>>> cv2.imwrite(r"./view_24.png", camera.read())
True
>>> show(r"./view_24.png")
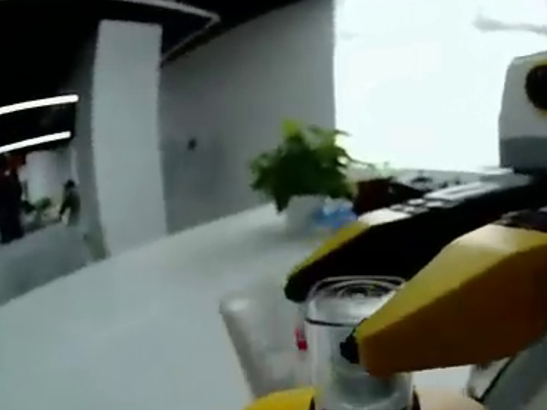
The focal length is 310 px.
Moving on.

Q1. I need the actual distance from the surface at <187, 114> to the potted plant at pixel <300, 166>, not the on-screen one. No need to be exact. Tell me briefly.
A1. That's roughly 2.6 m.

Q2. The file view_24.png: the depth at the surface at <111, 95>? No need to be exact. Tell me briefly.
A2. About 2.4 m from the camera.

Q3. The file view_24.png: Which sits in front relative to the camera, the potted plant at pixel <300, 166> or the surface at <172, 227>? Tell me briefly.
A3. That would be the potted plant at pixel <300, 166>.

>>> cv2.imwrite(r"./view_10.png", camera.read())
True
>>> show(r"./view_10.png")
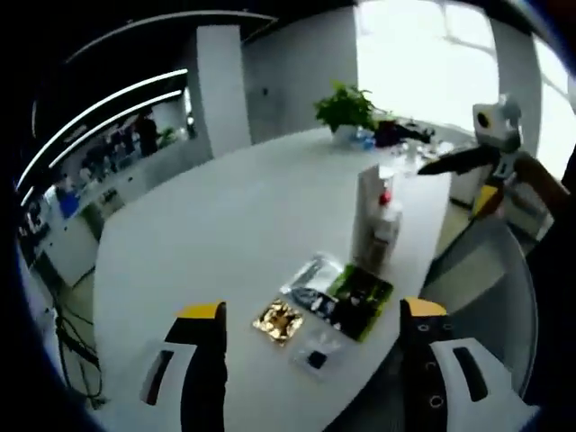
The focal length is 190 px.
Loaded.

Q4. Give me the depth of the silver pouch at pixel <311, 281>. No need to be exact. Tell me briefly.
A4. Roughly 0.3 m from the viewpoint.

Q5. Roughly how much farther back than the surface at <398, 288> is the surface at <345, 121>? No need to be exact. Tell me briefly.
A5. by 0.6 m

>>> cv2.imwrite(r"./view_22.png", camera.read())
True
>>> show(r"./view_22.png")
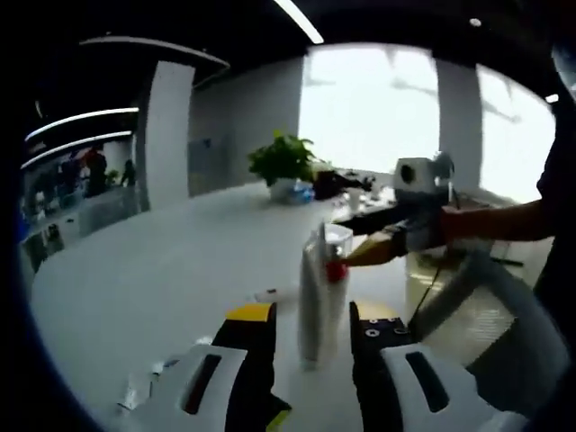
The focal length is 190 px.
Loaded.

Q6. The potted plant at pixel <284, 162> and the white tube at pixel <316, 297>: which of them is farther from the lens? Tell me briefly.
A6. the potted plant

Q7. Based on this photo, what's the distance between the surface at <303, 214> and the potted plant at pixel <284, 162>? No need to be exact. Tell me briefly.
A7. My estimate is 0.3 m.

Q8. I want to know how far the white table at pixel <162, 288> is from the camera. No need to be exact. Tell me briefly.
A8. The white table at pixel <162, 288> sits about 0.3 m away.

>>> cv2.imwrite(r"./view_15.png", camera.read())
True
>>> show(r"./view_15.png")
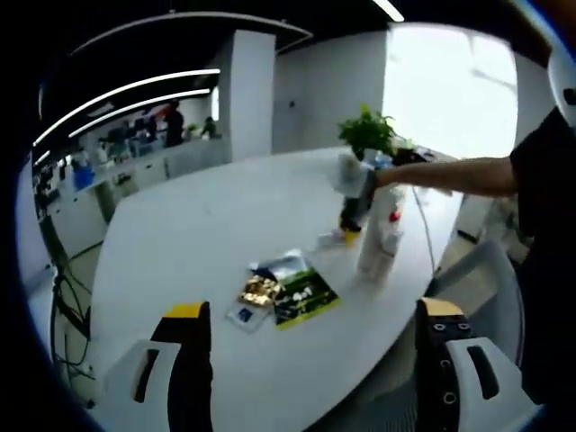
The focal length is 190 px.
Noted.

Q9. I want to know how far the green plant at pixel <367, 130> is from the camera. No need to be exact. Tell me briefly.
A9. It's 0.9 m away.

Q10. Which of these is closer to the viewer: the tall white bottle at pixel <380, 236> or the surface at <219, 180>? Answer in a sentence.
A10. The closer one is the tall white bottle at pixel <380, 236>.

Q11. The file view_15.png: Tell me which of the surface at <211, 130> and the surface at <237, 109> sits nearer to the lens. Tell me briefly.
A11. The surface at <237, 109> is nearer.

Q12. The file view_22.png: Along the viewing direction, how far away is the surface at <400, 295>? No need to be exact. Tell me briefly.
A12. Close to 0.3 m.

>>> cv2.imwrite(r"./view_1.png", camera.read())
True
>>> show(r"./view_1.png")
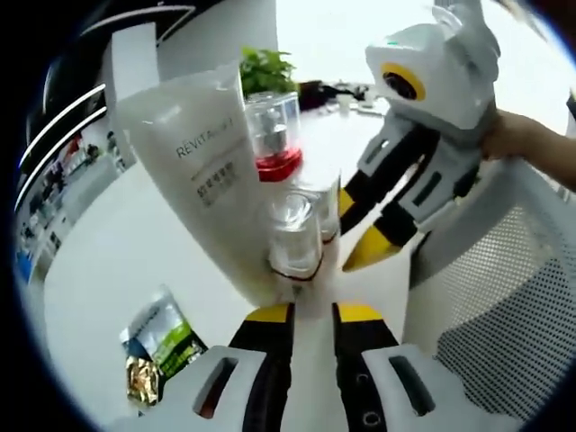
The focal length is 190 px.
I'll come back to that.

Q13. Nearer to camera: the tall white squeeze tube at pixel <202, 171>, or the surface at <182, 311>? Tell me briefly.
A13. The tall white squeeze tube at pixel <202, 171> is closer.

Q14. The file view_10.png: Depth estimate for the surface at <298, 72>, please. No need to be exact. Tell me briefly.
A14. Maybe 2.1 m.

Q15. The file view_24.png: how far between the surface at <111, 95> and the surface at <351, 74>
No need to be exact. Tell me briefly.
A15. Around 2.0 m, point to point.

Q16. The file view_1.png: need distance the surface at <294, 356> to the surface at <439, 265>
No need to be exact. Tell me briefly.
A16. About 0.2 m, straight-line.

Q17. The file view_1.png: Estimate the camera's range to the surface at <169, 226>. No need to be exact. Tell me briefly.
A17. Close to 0.3 m.

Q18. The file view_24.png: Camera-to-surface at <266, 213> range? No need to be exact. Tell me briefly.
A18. Maybe 1.5 m.

